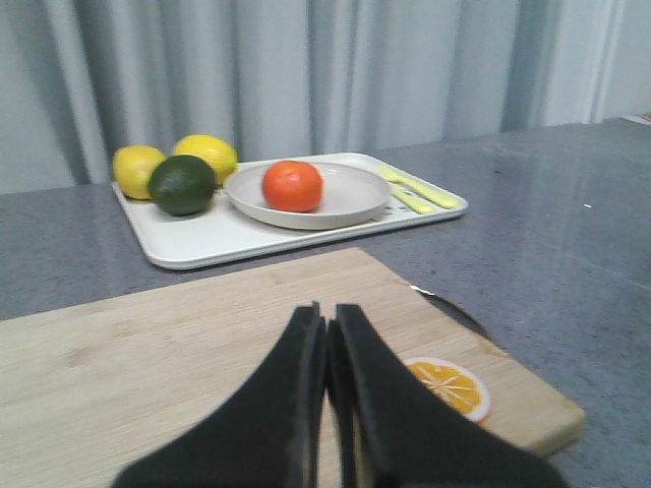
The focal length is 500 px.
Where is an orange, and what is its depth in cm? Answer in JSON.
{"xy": [292, 183], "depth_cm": 53.7}
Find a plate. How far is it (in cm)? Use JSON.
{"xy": [356, 193], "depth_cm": 64.0}
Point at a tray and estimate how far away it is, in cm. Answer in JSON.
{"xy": [218, 236], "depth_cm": 51.6}
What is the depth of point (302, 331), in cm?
10.6
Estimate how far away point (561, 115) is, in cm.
113.2
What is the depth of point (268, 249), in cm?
47.9
